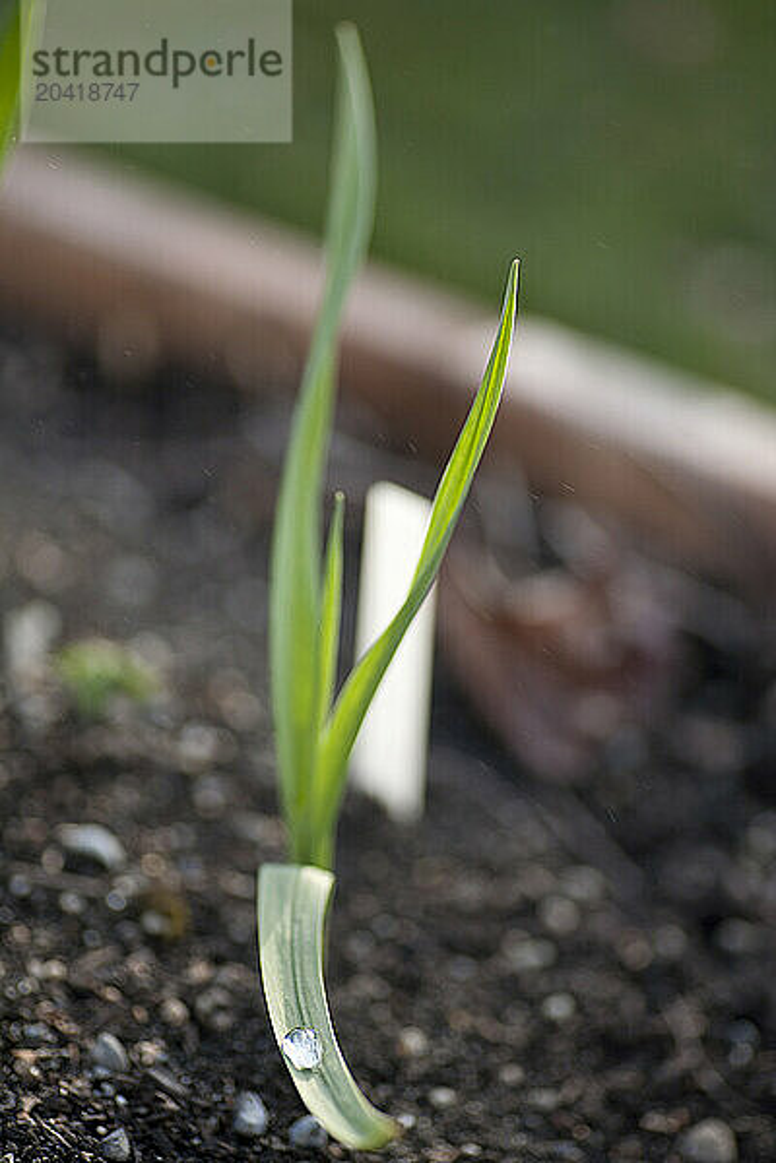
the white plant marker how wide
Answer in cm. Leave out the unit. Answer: 1.8
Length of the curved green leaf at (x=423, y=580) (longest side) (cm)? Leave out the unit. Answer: 11.2
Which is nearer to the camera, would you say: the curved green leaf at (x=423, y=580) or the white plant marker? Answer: curved green leaf
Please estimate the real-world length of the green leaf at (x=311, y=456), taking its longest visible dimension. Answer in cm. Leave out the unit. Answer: 15.7
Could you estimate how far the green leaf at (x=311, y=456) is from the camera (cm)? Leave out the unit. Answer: 49.0
